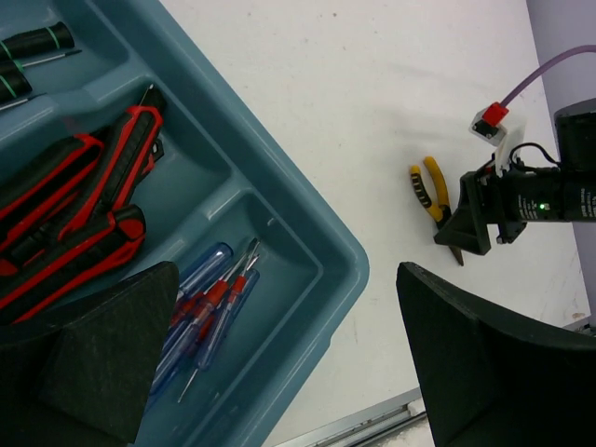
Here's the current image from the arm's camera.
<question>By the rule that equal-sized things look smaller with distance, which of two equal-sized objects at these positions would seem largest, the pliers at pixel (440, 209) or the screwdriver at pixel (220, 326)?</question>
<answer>the screwdriver</answer>
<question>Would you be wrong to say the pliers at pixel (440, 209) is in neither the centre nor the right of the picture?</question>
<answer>yes</answer>
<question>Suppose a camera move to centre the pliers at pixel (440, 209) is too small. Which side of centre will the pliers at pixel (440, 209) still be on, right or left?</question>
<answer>right</answer>
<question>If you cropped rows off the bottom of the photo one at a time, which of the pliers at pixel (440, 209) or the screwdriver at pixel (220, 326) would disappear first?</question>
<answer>the screwdriver</answer>
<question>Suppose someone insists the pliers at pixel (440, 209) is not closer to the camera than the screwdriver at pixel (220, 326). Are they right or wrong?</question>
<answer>right</answer>
